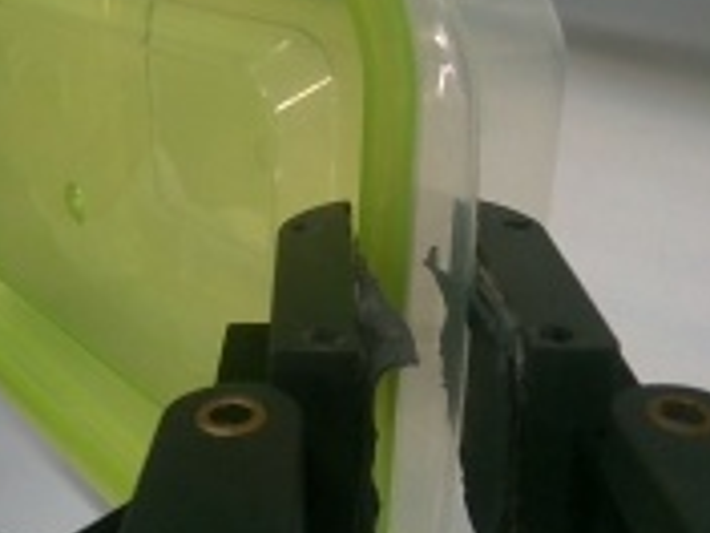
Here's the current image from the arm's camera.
Q: Please tell me the depth of the point at column 562, row 434 as seen from the camera. Report lengths in cm.
A: About 7.3 cm.
Q: The point at column 195, row 54 vs the point at column 623, row 34: is the first one farther from the camera? Return a boolean.
A: False
Q: Tell me the distance from the viewpoint to the point at column 167, row 18. Report lengths in cm.
A: About 14.9 cm.
Q: camera to the point at column 651, row 22 distance pls
Report lengths in cm.
A: About 25.6 cm.
Q: Camera distance of the point at column 667, row 244? Report lengths in cm.
A: About 22.3 cm.
Q: Is the point at column 114, row 82 at less than 30 cm from the camera? Return a boolean.
A: True
